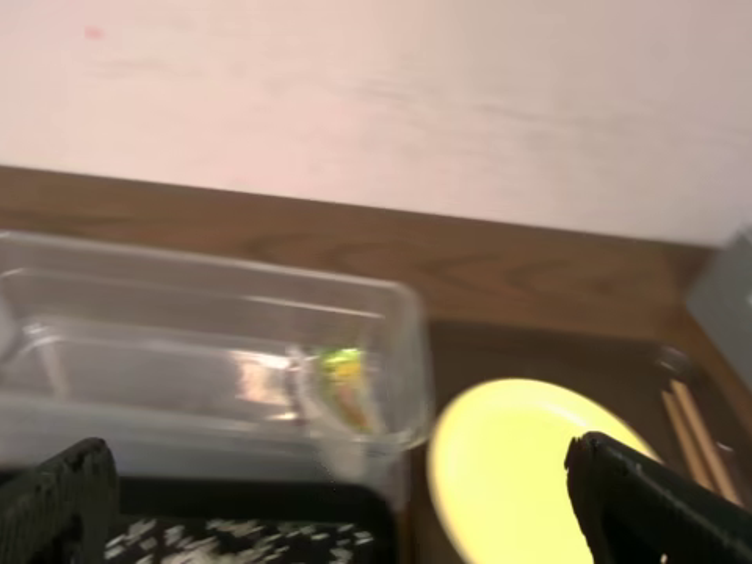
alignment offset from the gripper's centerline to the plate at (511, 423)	14.2 centimeters right, then 21.5 centimeters down
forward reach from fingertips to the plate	25.3 centimeters
